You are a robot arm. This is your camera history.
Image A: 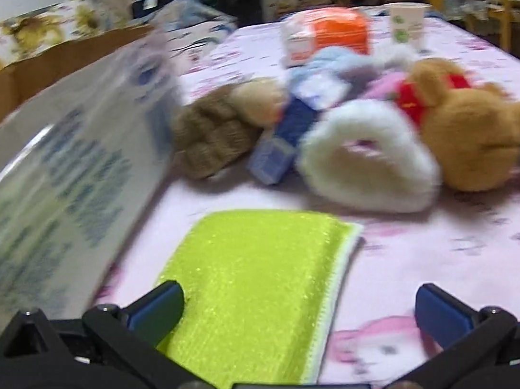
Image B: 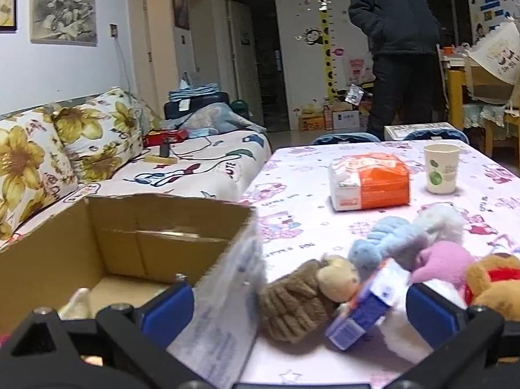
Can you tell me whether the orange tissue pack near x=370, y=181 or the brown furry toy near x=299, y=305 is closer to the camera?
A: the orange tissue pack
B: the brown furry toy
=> B
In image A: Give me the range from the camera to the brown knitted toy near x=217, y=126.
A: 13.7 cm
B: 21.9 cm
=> B
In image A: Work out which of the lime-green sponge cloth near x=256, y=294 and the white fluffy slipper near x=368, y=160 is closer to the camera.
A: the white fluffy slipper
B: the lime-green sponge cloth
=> B
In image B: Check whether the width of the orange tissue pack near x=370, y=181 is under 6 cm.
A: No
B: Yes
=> A
